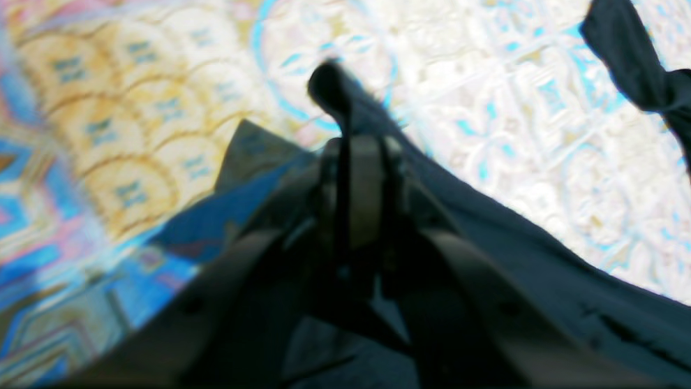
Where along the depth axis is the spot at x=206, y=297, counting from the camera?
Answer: About 7 cm
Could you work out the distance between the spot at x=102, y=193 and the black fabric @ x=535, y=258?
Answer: About 24 cm
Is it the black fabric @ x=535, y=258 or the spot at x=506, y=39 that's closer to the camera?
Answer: The black fabric @ x=535, y=258
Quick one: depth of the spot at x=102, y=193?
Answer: About 16 cm
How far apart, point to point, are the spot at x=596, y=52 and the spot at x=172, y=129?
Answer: About 36 cm
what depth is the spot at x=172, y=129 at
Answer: About 17 cm
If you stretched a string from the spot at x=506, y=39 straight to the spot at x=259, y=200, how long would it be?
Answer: About 23 cm
